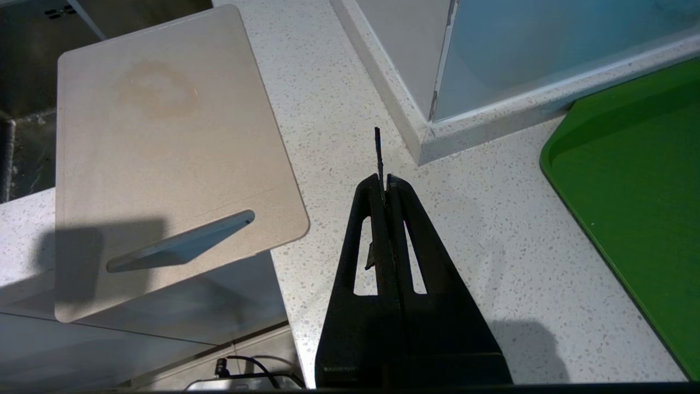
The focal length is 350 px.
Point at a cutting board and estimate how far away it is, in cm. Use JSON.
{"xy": [164, 159], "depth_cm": 39.5}
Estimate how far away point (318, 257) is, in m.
0.340
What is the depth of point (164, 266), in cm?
34.1
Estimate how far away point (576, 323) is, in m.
0.302
